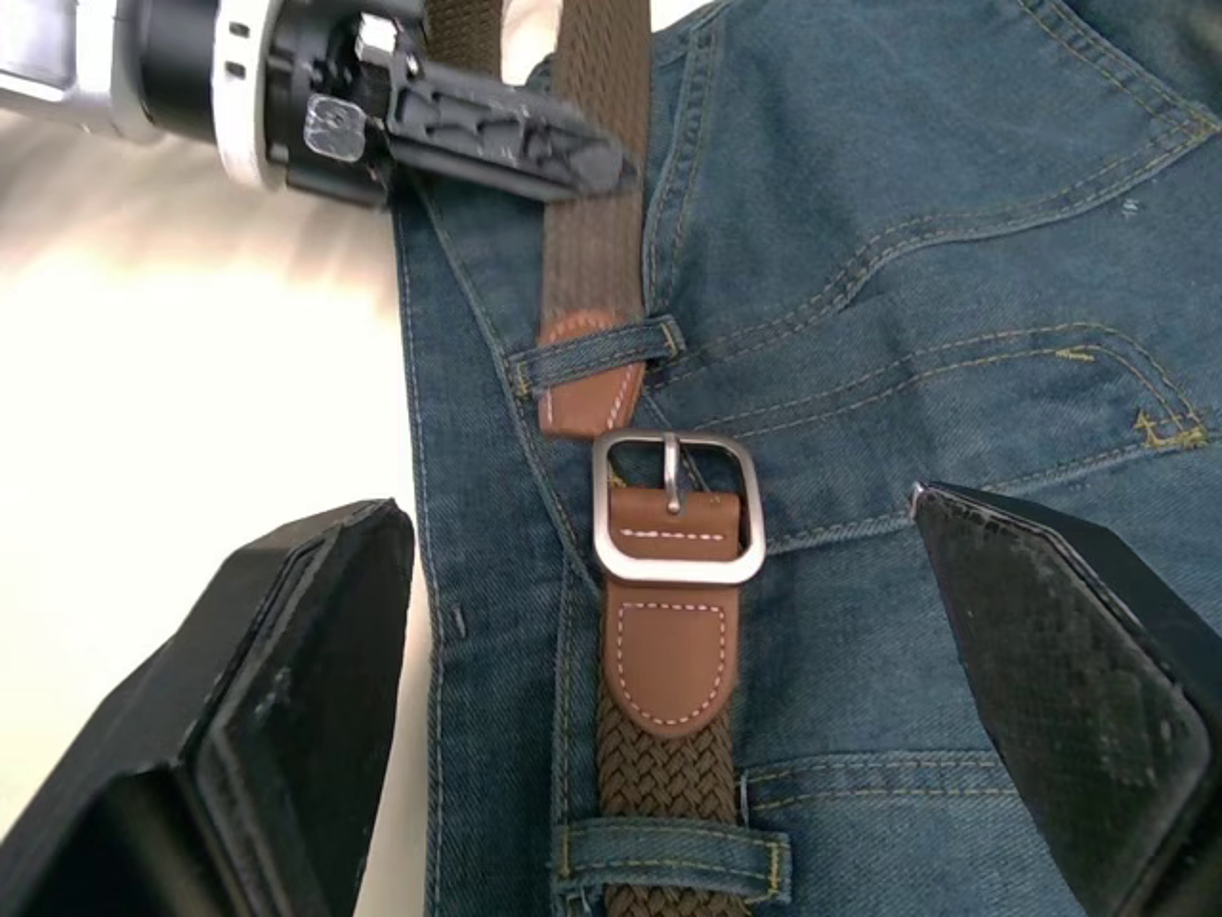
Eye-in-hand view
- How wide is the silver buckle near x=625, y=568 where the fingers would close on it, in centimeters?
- Around 3.7 cm.
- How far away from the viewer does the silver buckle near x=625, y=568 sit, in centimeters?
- Around 16.0 cm.
